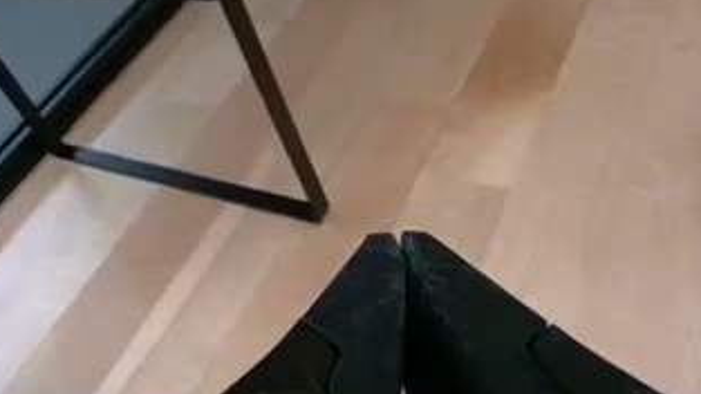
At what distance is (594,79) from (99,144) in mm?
295

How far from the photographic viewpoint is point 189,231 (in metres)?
0.380

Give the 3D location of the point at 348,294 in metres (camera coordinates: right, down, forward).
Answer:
(0.000, 0.011, 0.084)

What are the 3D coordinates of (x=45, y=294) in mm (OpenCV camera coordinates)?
(-158, 50, 376)

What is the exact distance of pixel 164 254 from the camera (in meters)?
0.373

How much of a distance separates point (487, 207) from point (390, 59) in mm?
131

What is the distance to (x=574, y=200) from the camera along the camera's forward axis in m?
0.334

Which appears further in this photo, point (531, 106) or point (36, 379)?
point (531, 106)

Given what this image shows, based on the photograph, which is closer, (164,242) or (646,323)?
(646,323)

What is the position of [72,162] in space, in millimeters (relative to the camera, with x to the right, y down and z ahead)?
(-172, -22, 443)

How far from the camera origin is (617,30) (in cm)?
40.1

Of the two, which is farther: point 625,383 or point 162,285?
point 162,285

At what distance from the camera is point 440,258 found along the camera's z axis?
0.311ft

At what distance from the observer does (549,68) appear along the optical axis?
0.394m

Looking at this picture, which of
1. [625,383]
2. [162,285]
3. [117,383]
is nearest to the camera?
[625,383]

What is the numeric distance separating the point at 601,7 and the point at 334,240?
0.210 meters

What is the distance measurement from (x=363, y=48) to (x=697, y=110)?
0.192 meters

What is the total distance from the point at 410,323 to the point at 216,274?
0.917 ft

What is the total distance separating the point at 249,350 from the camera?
324 millimetres

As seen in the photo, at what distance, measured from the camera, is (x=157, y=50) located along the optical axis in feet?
1.645

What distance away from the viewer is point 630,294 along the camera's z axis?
0.978 feet

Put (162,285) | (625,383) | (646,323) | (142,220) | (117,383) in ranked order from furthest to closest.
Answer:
(142,220)
(162,285)
(117,383)
(646,323)
(625,383)

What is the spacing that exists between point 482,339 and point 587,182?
0.932 feet
